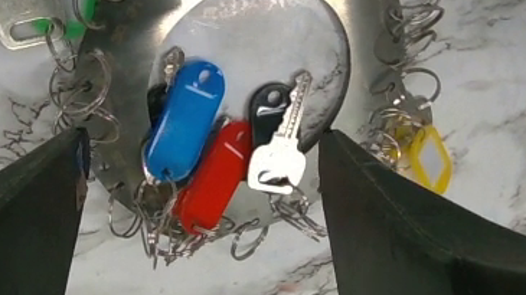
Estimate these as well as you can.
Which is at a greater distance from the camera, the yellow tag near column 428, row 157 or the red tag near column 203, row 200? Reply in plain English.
The yellow tag is farther.
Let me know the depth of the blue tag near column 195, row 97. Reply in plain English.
Around 8.5 inches.
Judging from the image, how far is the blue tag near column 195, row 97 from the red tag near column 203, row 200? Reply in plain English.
Straight line: 1.6 inches.
